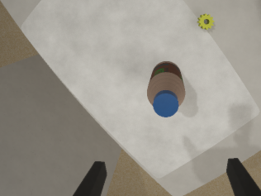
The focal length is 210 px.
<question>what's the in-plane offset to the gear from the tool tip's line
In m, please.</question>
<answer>0.061 meters right and 0.098 meters up</answer>
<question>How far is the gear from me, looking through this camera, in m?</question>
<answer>0.327 meters</answer>
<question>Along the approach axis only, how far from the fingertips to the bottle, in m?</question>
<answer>0.138 meters</answer>
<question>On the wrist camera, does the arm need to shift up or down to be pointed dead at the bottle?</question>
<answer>up</answer>
